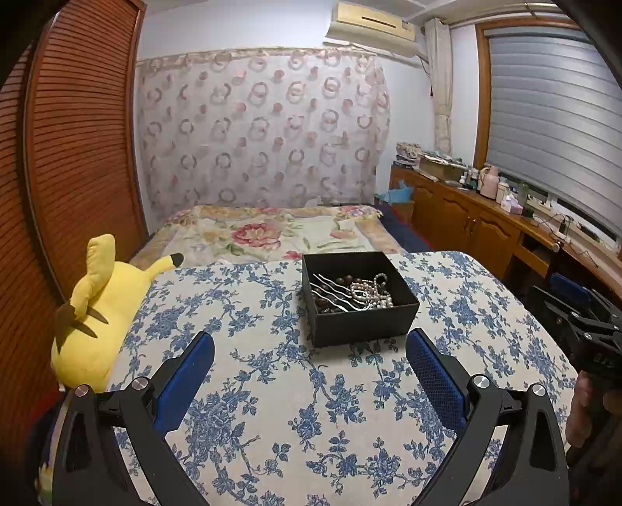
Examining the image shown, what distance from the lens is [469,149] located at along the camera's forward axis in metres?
1.585

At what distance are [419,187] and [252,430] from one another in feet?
6.826

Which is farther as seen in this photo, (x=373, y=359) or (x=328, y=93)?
(x=328, y=93)

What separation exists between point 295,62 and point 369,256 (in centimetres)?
209.4

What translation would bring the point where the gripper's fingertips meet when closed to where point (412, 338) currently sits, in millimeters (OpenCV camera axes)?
(49, 0, -27)

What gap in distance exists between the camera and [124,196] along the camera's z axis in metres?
0.883

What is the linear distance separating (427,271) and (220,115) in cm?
202.6

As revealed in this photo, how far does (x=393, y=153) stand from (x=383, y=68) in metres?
0.917

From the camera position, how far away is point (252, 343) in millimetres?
278

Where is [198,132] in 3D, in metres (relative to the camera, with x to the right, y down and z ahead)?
(-0.965, -1.136, 1.665)

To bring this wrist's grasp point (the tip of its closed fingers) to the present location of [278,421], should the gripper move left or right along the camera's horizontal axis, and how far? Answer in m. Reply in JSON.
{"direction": "left", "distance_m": 0.031}

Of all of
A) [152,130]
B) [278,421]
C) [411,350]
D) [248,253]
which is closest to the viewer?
[411,350]

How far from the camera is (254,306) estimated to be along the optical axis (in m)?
0.336

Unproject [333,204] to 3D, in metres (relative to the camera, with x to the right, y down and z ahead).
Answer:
(0.221, -0.584, 2.282)

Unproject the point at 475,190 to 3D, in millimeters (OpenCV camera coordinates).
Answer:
(1316, -596, 1512)

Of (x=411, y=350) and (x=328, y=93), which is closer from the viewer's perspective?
(x=411, y=350)

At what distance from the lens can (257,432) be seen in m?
0.183

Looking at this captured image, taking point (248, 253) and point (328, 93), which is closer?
point (248, 253)

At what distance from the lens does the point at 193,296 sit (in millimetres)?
344

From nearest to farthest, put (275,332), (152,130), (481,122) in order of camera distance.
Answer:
(275,332) < (481,122) < (152,130)

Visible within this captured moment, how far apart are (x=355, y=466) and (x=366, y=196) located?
235.5cm

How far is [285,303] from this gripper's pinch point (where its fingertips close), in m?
0.217

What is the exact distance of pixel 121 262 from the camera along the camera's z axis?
0.521 meters

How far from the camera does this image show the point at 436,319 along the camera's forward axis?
0.317 m

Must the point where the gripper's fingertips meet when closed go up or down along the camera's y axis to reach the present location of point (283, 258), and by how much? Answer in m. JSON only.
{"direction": "up", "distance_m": 0.062}

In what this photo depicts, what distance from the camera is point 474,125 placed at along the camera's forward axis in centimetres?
144.3

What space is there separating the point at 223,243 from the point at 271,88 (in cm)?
150.7
